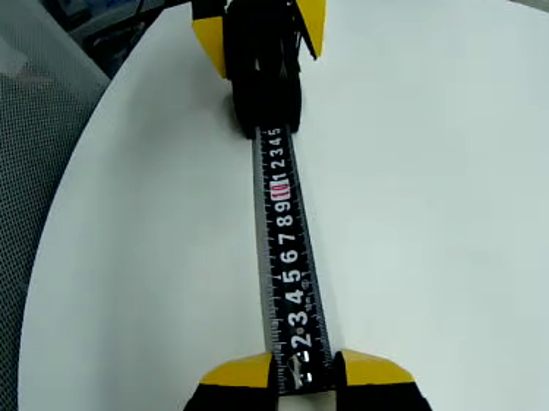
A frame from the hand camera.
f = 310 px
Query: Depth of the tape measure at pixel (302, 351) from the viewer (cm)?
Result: 11.8 centimetres
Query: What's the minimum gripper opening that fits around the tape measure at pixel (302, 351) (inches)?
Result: 1.0 inches
